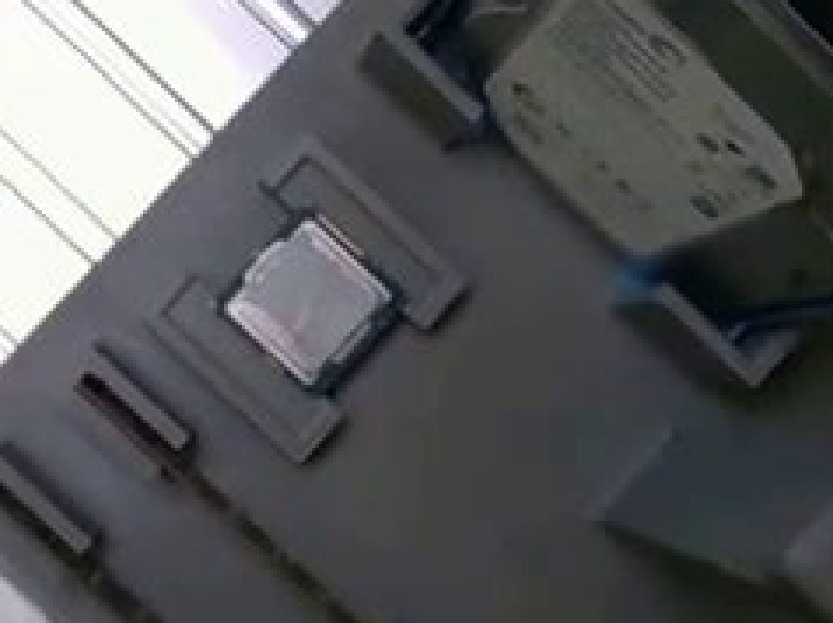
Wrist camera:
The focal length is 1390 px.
closer to camera (the hard drive at (666,92) vs the grey fixture at (565,460)): The hard drive.
width across the small square chip at (306,309): 3 cm.
distance between the hard drive at (666,92) and the small square chip at (306,309): 11 cm.
depth to the small square chip at (306,309): 35 cm.
the ram at (260,565) camera distance: 37 cm.
